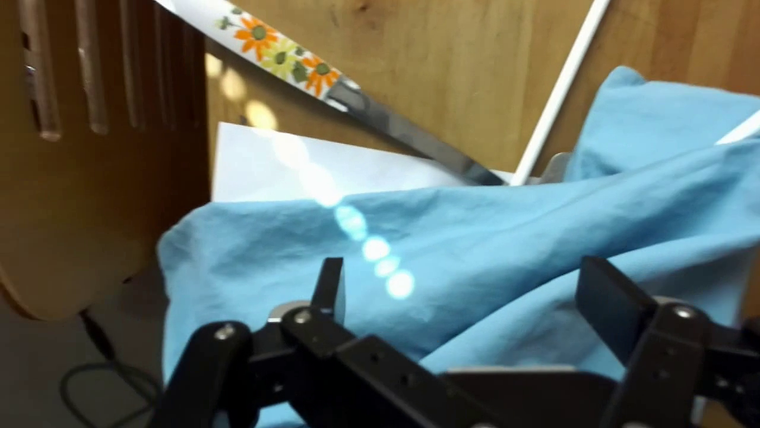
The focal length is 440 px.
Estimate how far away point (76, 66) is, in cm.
26.9
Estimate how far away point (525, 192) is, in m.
0.243
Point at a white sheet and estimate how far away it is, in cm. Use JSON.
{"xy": [356, 172], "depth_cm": 26.9}
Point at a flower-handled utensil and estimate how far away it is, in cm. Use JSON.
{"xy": [350, 95], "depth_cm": 25.2}
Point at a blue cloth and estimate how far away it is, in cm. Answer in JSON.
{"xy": [504, 232], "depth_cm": 22.7}
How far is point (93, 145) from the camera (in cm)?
28.4
